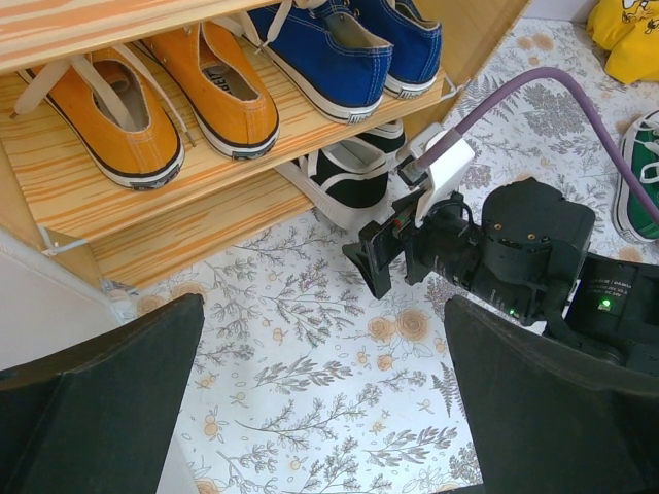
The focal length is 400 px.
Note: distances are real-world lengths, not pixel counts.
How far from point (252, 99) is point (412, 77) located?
15.8 cm

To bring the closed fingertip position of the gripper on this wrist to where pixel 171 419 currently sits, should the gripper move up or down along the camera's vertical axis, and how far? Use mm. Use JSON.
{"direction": "down", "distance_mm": 33}

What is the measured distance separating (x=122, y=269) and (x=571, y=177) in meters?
0.63

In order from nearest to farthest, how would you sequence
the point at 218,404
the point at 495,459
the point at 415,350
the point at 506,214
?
1. the point at 495,459
2. the point at 506,214
3. the point at 218,404
4. the point at 415,350

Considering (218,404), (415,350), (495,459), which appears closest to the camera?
(495,459)

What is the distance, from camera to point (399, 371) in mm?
462

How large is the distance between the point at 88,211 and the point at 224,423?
24.7cm

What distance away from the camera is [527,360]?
0.08 metres

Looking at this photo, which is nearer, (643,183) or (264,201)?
(264,201)

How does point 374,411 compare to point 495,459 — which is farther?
point 374,411

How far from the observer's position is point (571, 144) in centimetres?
63.0

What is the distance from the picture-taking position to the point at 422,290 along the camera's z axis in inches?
19.71

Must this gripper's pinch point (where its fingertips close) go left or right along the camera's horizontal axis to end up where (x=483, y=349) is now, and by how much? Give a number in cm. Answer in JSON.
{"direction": "right", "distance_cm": 4.5}

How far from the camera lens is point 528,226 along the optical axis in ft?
0.89

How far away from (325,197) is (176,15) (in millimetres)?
294

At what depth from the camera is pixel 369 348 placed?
0.47 m

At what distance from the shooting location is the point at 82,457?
82 millimetres

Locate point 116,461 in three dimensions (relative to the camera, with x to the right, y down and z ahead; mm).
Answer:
(-51, 50, 94)

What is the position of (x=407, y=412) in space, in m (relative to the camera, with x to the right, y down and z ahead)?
(0.084, 0.179, 0.449)

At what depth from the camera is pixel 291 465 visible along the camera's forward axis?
410 millimetres

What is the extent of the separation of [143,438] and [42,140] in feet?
1.00

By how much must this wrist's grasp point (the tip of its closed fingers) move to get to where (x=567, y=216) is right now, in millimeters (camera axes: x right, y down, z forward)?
(162, -43, 117)

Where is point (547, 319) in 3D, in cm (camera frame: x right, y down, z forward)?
(16.0, 5.0, 29.6)

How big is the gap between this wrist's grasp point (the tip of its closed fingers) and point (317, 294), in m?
0.33

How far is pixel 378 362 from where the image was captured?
46.1 cm

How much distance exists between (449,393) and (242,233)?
1.000ft

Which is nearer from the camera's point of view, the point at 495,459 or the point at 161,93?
the point at 495,459
